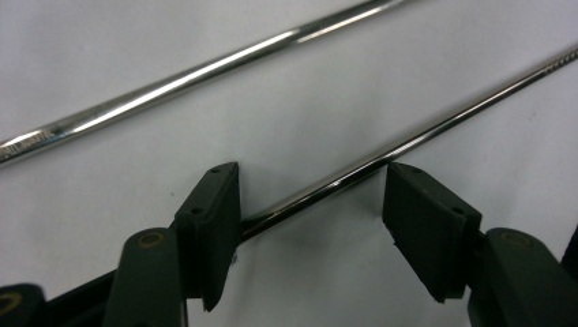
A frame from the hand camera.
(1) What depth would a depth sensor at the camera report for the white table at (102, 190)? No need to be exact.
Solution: That's 11 cm.
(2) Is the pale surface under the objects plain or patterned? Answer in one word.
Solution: Plain
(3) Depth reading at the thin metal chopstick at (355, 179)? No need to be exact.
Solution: I'd estimate 11 cm.
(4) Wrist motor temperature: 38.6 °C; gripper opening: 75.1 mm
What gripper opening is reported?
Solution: 75.1 mm
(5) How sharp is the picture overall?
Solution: The picture is a little soft and grainy, without crisp fine detail.
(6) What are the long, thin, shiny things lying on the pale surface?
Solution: They are slender metal rods that look like chopsticks or utensil handles.
